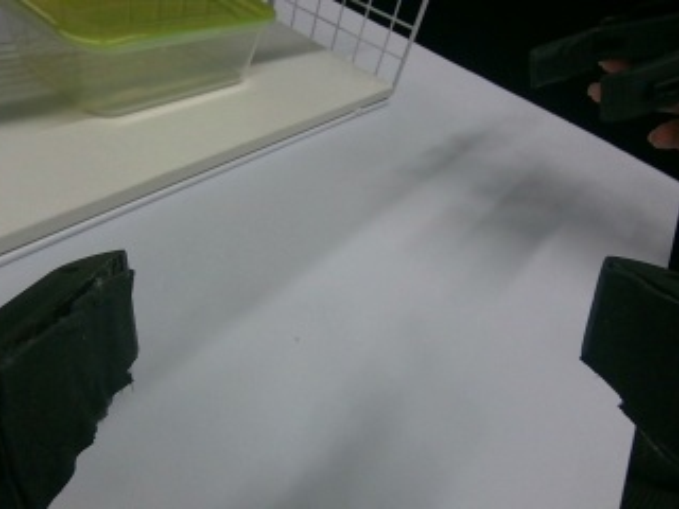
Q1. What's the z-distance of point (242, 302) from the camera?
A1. 212 mm

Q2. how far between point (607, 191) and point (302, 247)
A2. 303 mm

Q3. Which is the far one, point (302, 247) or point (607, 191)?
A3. point (607, 191)

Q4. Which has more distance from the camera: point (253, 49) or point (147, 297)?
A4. point (253, 49)

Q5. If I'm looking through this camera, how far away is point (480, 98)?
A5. 488 mm

